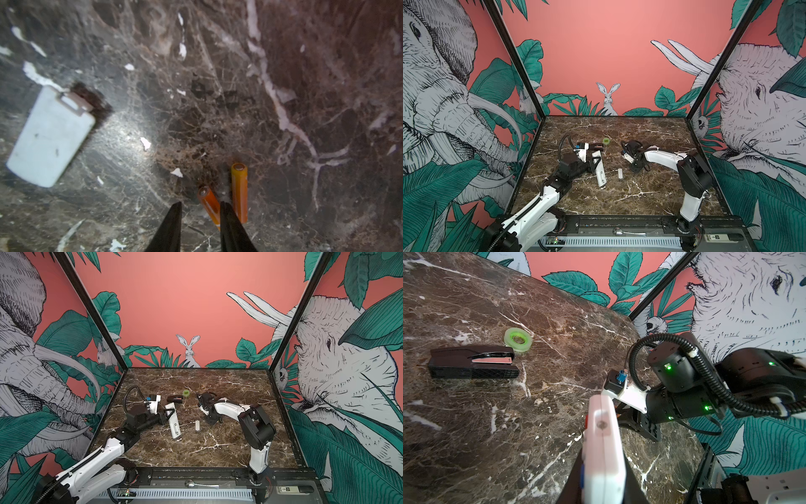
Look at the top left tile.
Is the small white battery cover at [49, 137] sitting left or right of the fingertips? Left for the small white battery cover at [49, 137].
